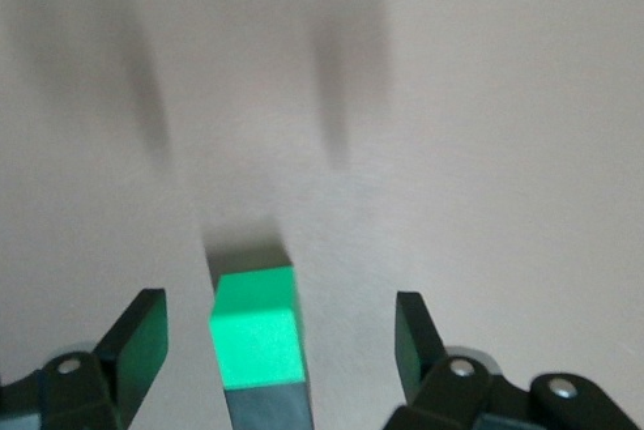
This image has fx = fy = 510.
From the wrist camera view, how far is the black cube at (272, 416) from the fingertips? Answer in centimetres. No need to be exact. 5 centimetres.
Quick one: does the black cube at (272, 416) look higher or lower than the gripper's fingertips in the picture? Lower.
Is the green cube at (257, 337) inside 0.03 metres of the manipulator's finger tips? Yes.
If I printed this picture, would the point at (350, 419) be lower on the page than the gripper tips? Yes.
